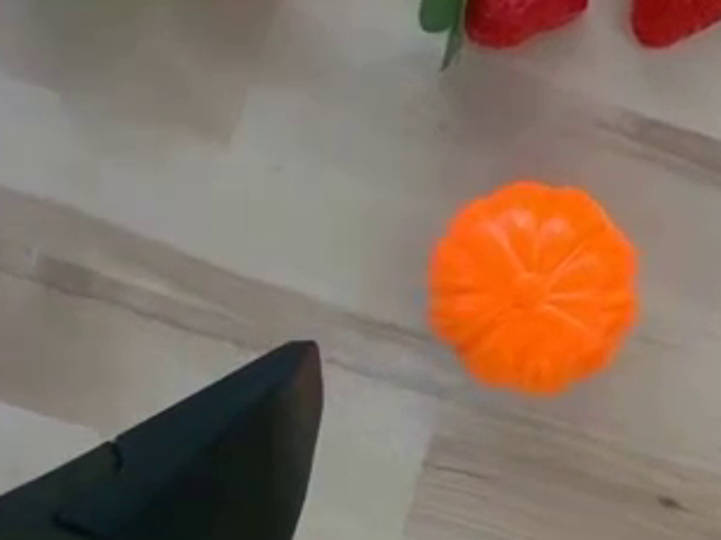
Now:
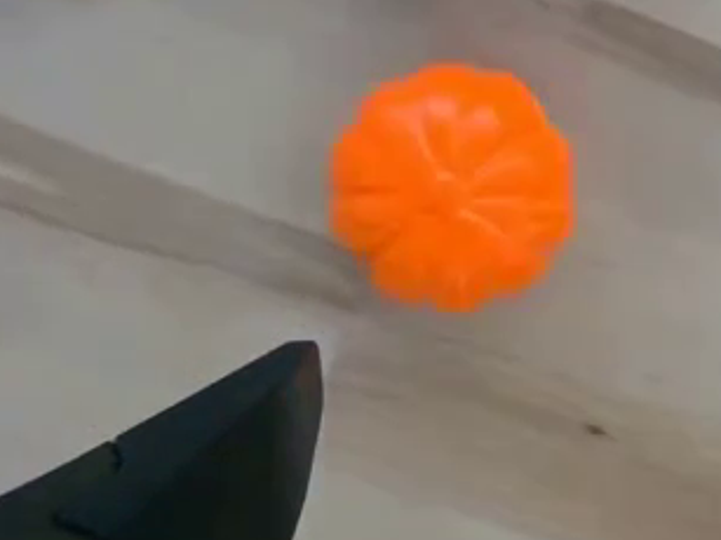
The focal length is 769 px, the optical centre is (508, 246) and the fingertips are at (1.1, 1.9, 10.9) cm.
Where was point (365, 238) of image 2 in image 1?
[460, 333]
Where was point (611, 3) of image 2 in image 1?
[660, 122]
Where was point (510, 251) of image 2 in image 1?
[585, 339]
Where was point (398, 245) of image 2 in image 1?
[488, 337]
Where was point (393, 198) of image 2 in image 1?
[483, 297]
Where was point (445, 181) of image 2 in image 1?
[527, 281]
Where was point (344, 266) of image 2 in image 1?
[441, 359]
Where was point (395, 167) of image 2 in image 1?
[484, 271]
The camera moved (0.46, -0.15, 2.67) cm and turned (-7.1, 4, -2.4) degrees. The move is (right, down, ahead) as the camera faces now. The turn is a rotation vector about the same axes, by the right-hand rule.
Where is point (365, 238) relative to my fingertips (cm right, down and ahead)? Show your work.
Same point in image 1: (460, 333)
Lens distortion: small
Without the rotation = (460, 333) rotated by (7.1, -4, 2.4) degrees = (405, 234)
Parallax in x = 405 − 365 = 40 px
Pixels from centre = 405 − 508 = -103 px
Depth = (focal length × move right − pixels from centre × move ahead) / parallax = (769 × 0.46 − (-103) × 2.67) / 40 = (353.74 − (-275.01)) / 40 = 628.75 / 40 = 15.7 cm
Right of the camera = (x − centre x) × depth / focal length = (365 − 508) × 15.7 / 769 = -2.9 cm
Down from the camera = (y − centre y) × depth / focal length = (238 − 246) × 15.7 / 769 = -0.2 cm
From the fingertips = (right, down, depth) − fingertips = (-2.9, -0.2, 15.7) − (1.1, 1.9, 10.9) = (-4.0, -2.1, 4.8) cm
Between the fingers? no
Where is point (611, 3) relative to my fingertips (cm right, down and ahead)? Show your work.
Same point in image 1: (660, 122)
Lens distortion: small
Without the rotation = (660, 122) rotated by (7.1, -4, 2.4) degrees = (615, 29)
Parallax in y = 29 − 3 = 26 px
Pixels from centre = 29 − 246 = -217 px
Depth = (focal length × move down − pixels from centre × move ahead) / parallax = (769 × (-0.15) − (-217) × 2.67) / 26 = (-115.35 − (-579.39)) / 26 = 464.04 / 26 = 17.8 cm
Right of the camera = (x − centre x) × depth / focal length = (611 − 508) × 17.8 / 769 = 2.4 cm
Down from the camera = (y − centre y) × depth / focal length = (3 − 246) × 17.8 / 769 = -5.6 cm
From the fingertips = (right, down, depth) − fingertips = (2.4, -5.6, 17.8) − (1.1, 1.9, 10.9) = (1.3, -7.5, 6.9) cm
Between the fingers? no
